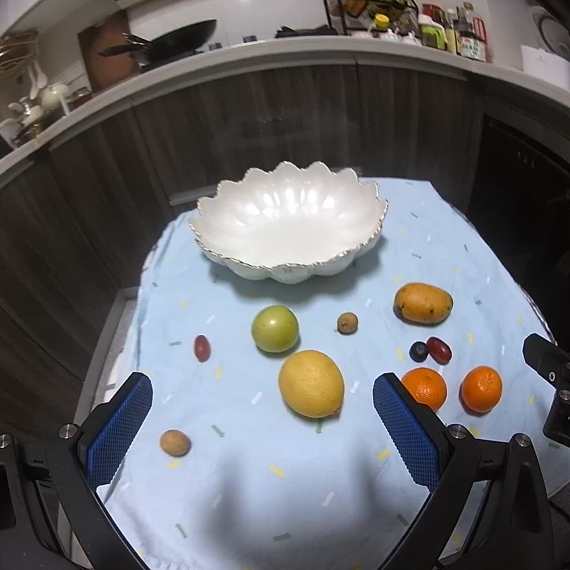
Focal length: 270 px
**Question:** Reading this photo right to left, which comes first, the mango or the lemon?
**Answer:** the mango

**Question:** From the camera's angle, does the green apple head right if it's pushed away from the mango?
**Answer:** no

**Question:** If a robot asked for the rightmost of the blueberry and the lemon picked the blueberry, did it make a mistake?
**Answer:** no

